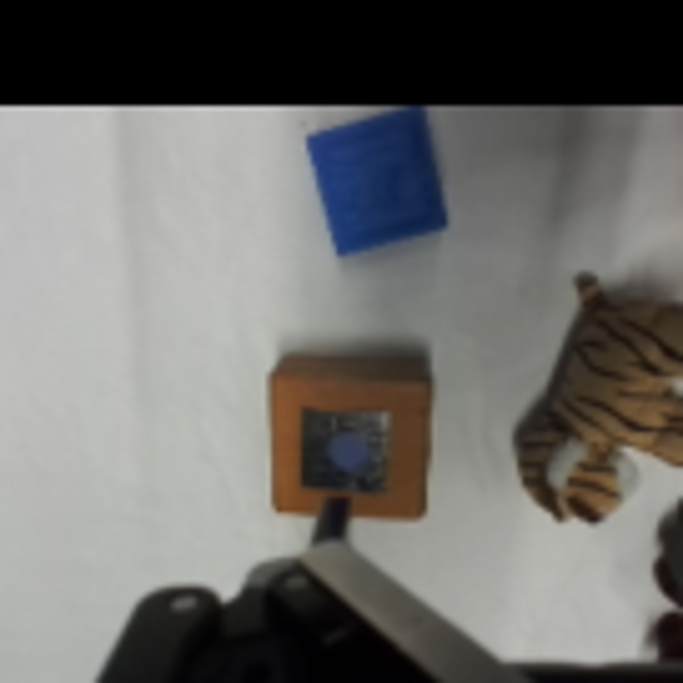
estimated 3D distance, pixel <238, 399> to pixel <519, 349>	170 mm
pixel <479, 313> camera distance	346 mm
depth separation pixel <519, 349> to pixel <92, 595>	64 mm
viewer distance to pixel <218, 328>	364 mm
pixel <308, 404> depth (from camera)	329 mm
